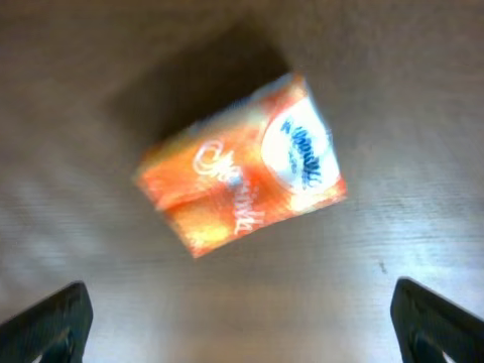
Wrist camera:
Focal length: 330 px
**Question:** How wide is the small orange packet at [241, 174] from the gripper's point of view (cm)? Roughly is fine. Write numbers in words.
**Answer:** Five centimetres

**Question:** How long is the small orange packet at [241, 174] (cm)? Roughly is fine. Write numbers in words.
**Answer:** Eight centimetres

